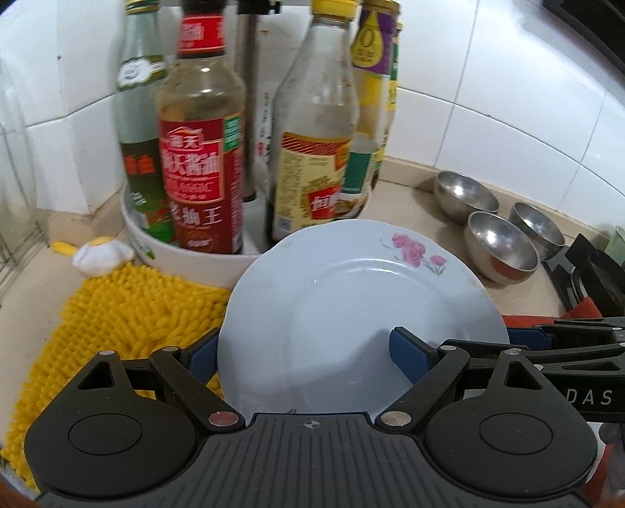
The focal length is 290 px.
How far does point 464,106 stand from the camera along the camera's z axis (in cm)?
36.6

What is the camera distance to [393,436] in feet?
0.17

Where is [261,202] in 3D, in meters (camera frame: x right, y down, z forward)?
(-0.062, -0.078, 0.348)

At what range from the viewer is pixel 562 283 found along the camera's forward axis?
335mm

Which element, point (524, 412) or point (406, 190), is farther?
point (406, 190)

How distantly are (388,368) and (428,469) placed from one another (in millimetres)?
96

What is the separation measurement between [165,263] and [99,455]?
8.51 inches

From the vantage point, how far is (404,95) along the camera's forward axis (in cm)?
37.5

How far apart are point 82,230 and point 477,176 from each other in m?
0.60

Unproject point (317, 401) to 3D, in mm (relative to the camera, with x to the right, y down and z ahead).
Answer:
(3, 61, 122)

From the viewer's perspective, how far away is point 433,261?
169mm

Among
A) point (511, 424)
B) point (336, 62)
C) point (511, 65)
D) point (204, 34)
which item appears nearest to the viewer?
point (511, 424)

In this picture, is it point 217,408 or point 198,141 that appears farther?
point 198,141

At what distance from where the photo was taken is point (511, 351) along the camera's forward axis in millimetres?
89

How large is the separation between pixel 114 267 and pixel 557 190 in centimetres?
72.8

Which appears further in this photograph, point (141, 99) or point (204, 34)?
point (141, 99)

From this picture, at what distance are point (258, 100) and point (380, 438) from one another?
0.33 meters

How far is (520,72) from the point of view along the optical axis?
0.30 meters

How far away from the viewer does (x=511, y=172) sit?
0.42 meters

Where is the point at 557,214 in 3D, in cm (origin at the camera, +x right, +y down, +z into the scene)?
(51.6, -10.8, 44.3)

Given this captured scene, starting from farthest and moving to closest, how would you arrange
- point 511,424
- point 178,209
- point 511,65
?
point 511,65 → point 178,209 → point 511,424

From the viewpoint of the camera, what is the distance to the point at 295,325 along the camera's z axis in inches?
5.45

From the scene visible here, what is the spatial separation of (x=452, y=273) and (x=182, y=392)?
16.0 centimetres
